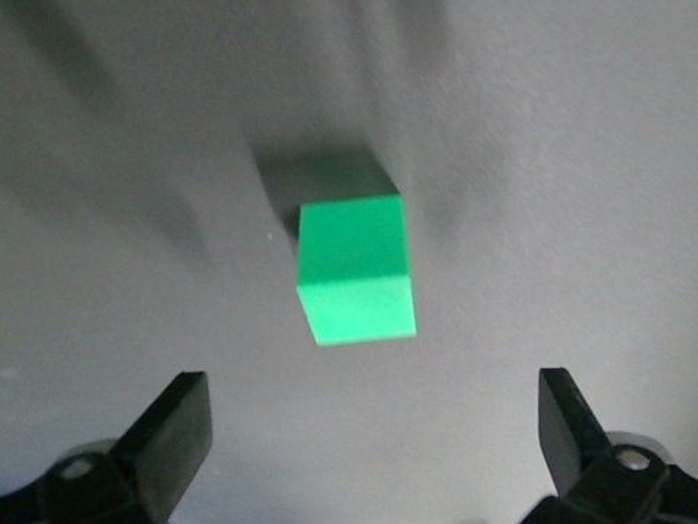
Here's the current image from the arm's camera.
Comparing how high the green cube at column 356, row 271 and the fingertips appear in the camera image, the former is higher.
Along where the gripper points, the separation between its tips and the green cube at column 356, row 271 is 14mm.
